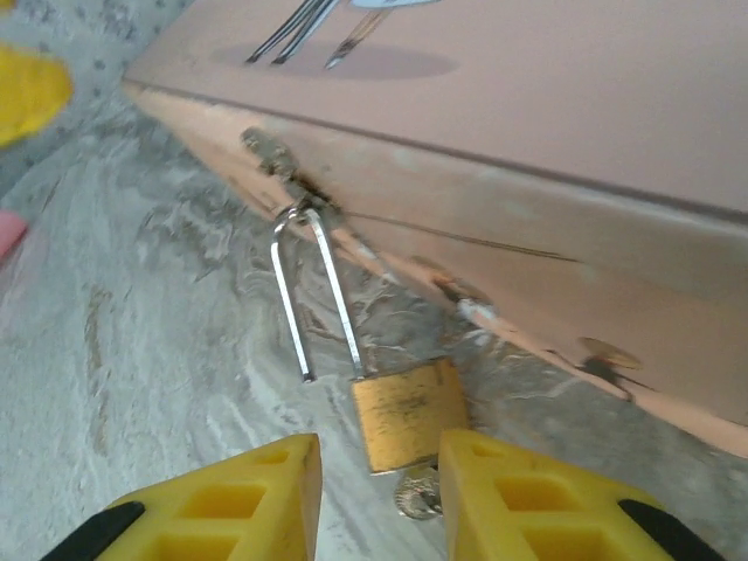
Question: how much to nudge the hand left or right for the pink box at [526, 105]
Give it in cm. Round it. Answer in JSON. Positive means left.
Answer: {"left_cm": -2}

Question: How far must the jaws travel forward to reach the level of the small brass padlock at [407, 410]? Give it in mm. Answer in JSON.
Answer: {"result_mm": 25}

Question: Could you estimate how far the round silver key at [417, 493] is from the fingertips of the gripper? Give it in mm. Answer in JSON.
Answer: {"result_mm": 47}

